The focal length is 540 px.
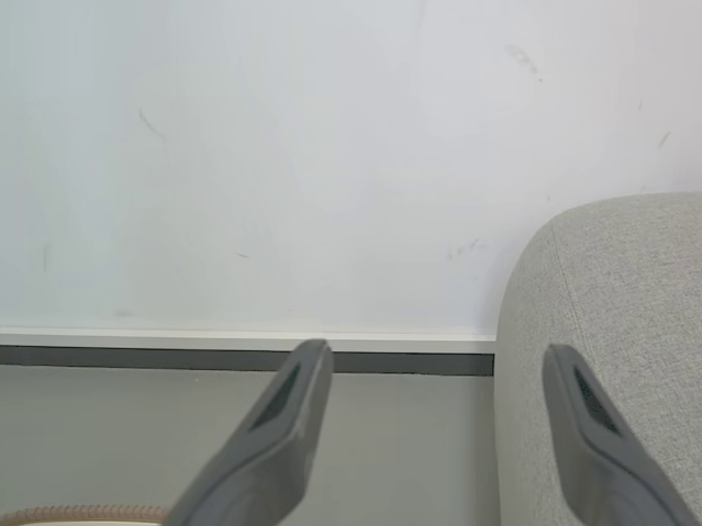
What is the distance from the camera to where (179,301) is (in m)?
0.810

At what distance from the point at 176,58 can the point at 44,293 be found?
0.424 metres

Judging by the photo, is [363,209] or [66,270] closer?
[363,209]

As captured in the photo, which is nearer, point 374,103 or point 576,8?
point 576,8

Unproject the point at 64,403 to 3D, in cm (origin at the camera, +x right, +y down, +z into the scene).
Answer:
(-41.8, 20.9, 83.7)

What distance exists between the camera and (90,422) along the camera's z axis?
2.607 feet

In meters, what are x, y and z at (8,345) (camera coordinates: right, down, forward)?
(-0.525, 0.130, 0.899)

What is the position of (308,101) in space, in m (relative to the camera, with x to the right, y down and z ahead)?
(-0.045, -0.178, 0.632)

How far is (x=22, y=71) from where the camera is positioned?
688mm

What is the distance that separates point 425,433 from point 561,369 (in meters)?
0.633

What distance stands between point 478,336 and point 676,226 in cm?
39.0

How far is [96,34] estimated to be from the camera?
64.8 cm

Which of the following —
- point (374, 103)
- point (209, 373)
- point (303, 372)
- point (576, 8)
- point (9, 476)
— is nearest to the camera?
point (303, 372)

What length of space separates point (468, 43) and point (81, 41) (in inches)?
16.53

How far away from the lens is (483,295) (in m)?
0.705

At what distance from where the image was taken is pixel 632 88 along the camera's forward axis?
54.7 centimetres

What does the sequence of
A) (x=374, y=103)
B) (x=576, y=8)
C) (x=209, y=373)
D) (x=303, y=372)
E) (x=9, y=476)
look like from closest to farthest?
(x=303, y=372)
(x=576, y=8)
(x=374, y=103)
(x=9, y=476)
(x=209, y=373)

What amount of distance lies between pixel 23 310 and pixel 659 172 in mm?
906

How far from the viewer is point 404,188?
657mm

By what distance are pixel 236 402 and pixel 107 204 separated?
1.022ft

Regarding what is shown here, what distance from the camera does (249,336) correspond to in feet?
2.655

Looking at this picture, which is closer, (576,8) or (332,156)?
(576,8)

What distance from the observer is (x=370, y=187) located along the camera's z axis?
665 millimetres
